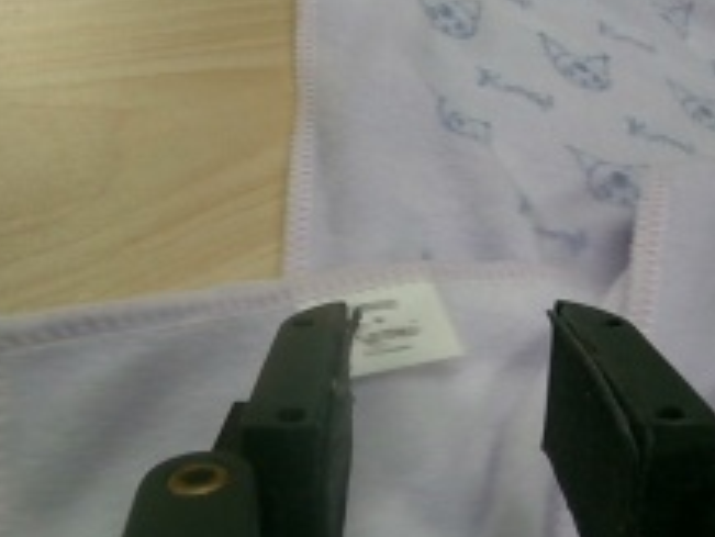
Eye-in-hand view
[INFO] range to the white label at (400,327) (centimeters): 16
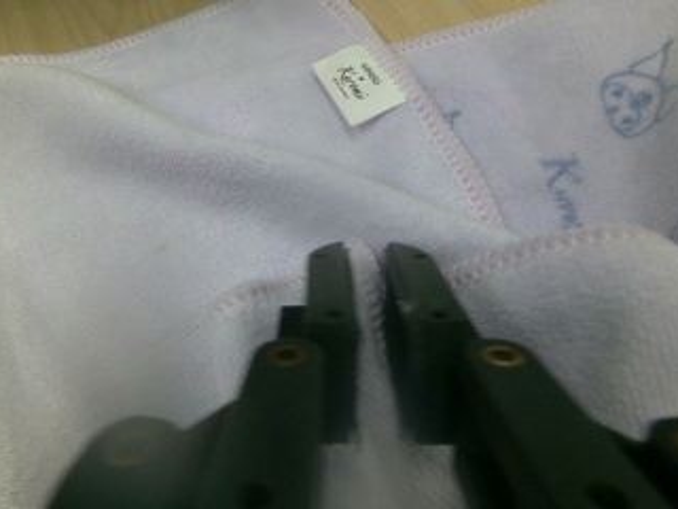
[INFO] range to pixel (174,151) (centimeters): 14
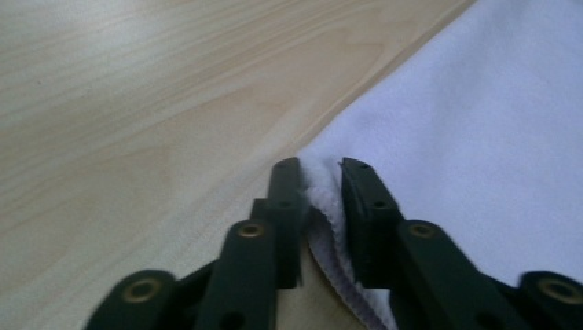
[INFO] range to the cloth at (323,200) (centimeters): 9
